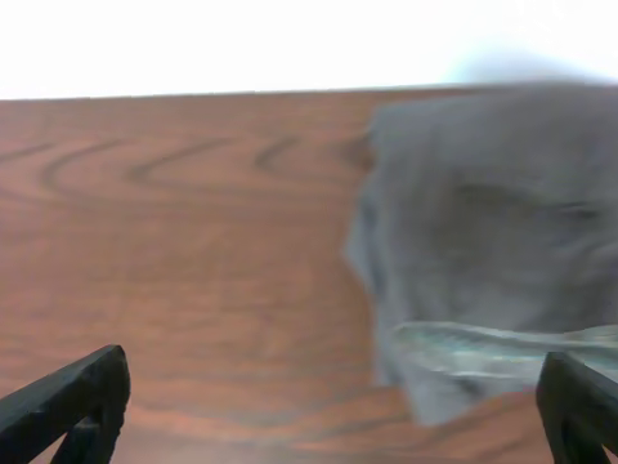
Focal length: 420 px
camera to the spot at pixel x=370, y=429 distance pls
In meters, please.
0.323 m

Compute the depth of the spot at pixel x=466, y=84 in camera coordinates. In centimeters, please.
42.2 cm

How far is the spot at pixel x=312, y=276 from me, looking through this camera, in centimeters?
37.8 cm

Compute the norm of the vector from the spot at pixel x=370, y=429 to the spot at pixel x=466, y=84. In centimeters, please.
34.3 cm

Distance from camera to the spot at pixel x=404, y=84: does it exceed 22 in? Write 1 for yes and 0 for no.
0

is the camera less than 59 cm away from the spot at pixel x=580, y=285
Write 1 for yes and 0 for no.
1

